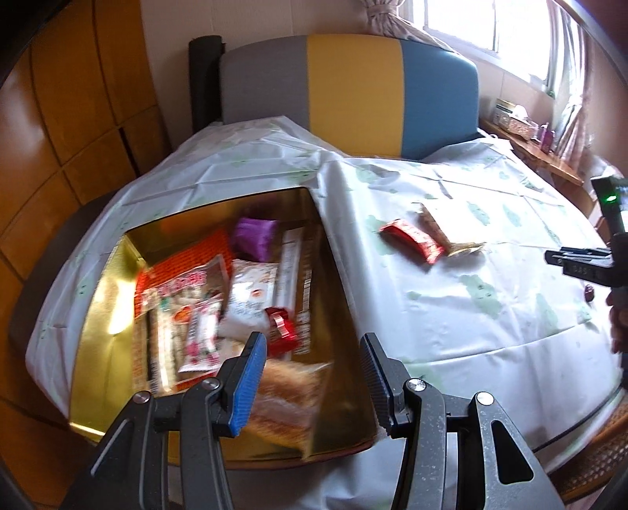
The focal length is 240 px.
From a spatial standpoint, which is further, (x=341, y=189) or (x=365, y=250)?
(x=341, y=189)

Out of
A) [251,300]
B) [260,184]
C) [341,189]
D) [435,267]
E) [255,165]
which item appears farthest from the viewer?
[255,165]

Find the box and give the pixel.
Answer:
[102,334]

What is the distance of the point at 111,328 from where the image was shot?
0.706ft

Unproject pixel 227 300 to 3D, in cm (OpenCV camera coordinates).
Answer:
(-8.3, 2.7, 22.9)

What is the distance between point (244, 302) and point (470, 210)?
0.378 metres

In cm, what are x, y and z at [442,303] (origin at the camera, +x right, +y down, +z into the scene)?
(13.8, 3.2, 22.7)

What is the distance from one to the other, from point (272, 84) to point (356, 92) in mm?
329

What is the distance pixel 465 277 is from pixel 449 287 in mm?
34

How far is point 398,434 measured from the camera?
62mm

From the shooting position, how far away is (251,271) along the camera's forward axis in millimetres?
236

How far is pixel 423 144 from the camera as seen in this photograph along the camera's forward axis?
818 mm

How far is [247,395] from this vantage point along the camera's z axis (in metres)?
0.079

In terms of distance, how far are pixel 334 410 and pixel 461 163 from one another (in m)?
0.953

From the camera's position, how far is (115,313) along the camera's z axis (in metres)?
0.229

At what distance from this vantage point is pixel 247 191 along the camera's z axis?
1.237ft

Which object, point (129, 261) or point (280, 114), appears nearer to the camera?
point (129, 261)

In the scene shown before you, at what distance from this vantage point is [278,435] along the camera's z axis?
13.8 cm
